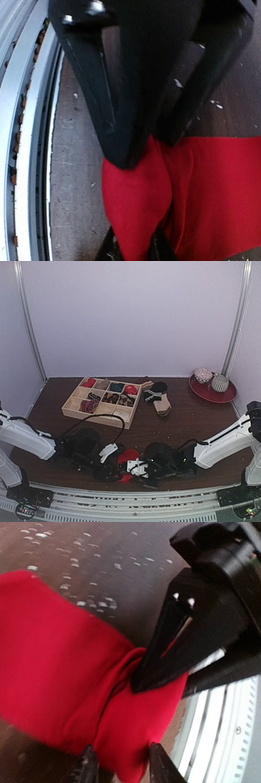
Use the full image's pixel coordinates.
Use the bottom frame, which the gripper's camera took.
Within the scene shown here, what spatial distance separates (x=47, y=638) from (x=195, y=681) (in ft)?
0.30

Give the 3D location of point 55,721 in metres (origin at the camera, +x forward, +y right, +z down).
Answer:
(0.094, -0.043, 0.040)

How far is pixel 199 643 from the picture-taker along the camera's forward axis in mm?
80

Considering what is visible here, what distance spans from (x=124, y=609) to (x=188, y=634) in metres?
0.08

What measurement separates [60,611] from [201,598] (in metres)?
0.09

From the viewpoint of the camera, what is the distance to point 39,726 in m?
0.09

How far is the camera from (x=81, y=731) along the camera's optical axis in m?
0.10

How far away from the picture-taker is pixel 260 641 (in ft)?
0.27

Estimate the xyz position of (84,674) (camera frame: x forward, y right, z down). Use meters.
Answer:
(0.109, -0.028, 0.014)

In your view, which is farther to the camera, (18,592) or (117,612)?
(117,612)

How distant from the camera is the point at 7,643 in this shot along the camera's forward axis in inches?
3.59

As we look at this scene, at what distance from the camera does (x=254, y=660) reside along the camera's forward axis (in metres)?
0.08

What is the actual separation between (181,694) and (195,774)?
0.332 ft

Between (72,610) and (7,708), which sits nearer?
(7,708)

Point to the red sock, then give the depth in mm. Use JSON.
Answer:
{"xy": [40, 663], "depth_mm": 98}

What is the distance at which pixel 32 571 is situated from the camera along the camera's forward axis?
115 mm

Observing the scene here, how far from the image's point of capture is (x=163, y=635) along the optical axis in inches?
4.45

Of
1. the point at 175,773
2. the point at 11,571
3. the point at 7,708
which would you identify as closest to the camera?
the point at 175,773
